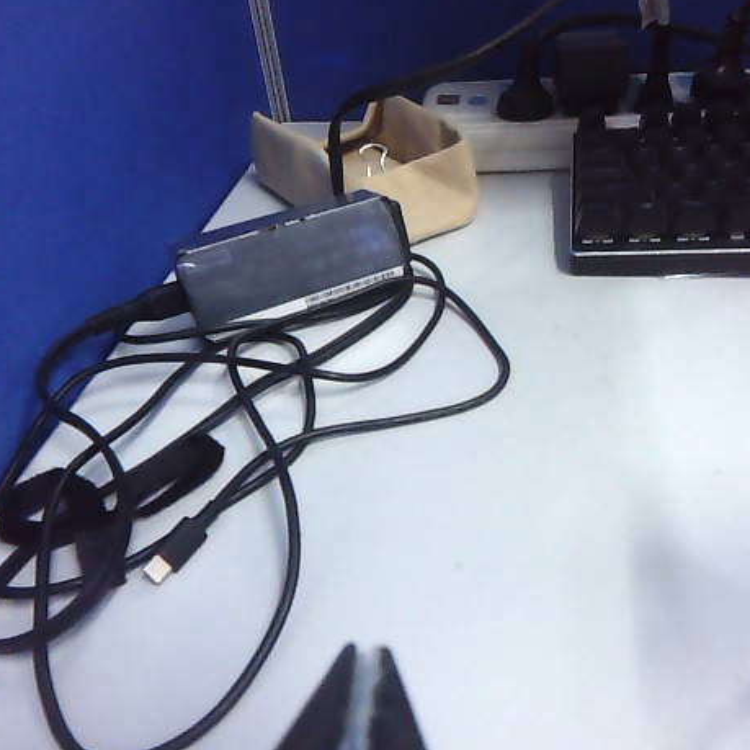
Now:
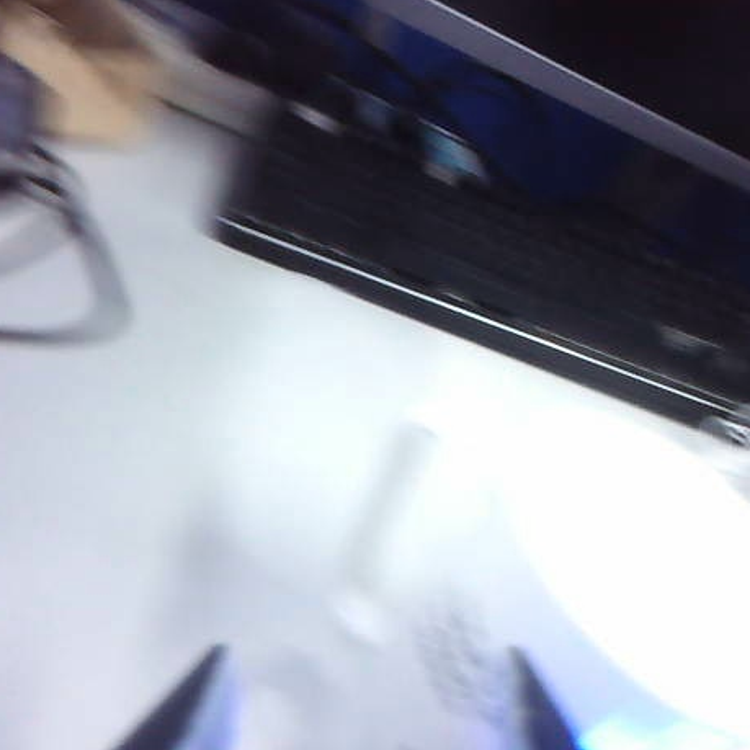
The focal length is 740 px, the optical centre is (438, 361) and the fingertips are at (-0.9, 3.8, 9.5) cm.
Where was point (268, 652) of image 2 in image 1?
out of view
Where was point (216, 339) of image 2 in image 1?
[603, 365]
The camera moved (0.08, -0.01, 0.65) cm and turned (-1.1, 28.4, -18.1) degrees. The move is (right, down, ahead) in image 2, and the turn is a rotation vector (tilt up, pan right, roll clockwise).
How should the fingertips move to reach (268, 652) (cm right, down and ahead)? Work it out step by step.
Same point in image 1: out of view, so can't triangulate
Depth by eye ≈ 23.9 cm
Right of the camera = (x - centre x) · depth / focal length = (268 - 438) · 23.9 / 740 = -5.5 cm
Down from the camera = (y - centre y) · depth / focal length = (652 - 361) · 23.9 / 740 = 9.4 cm
From the fingertips = (right, down, depth) - fingertips = (-5.5, 9.4, 23.9) - (-0.9, 3.8, 9.5) = (-4.6, 5.6, 14.4) cm
Would closing now pinch that exact spot? no
